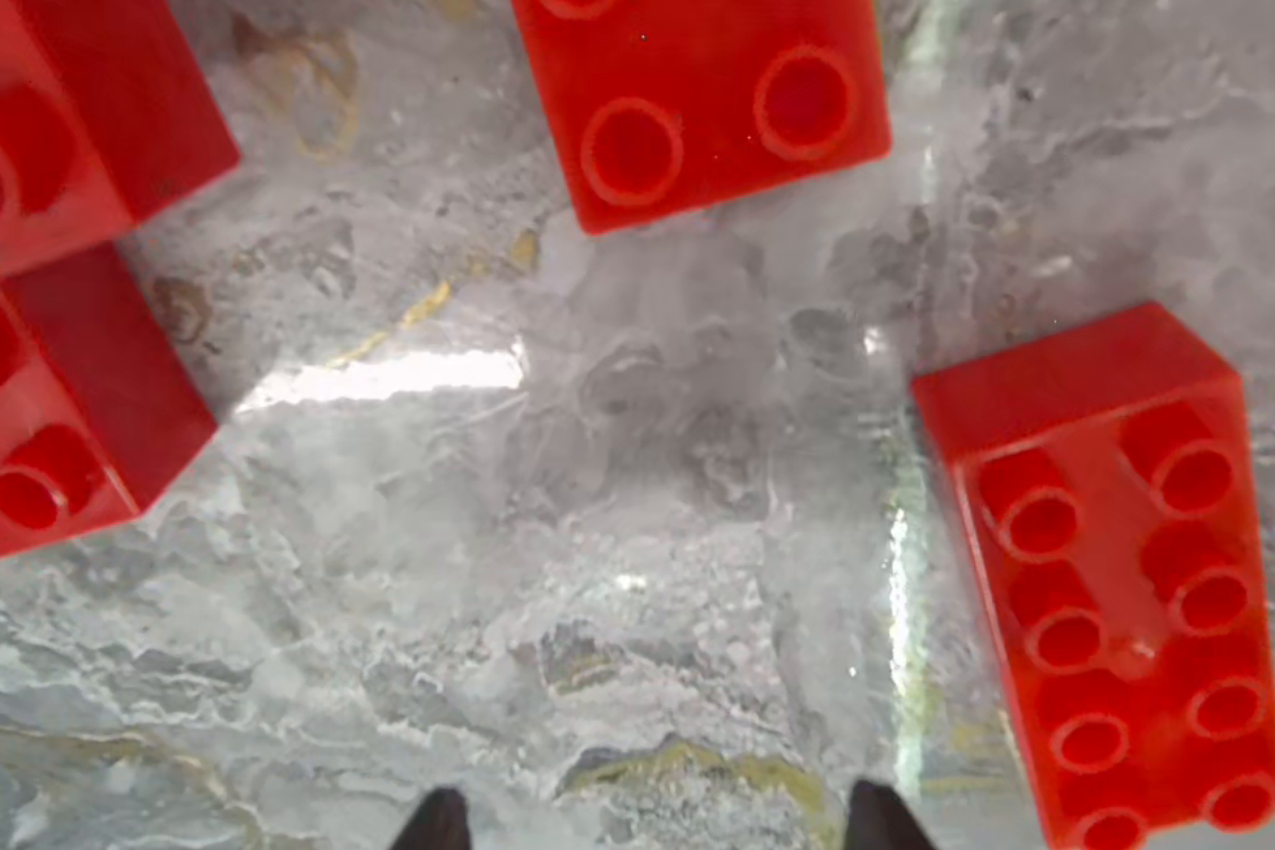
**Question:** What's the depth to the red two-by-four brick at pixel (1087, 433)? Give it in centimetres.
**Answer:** 9.6 centimetres

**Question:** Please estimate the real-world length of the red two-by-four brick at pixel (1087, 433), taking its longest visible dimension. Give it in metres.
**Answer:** 0.062 metres

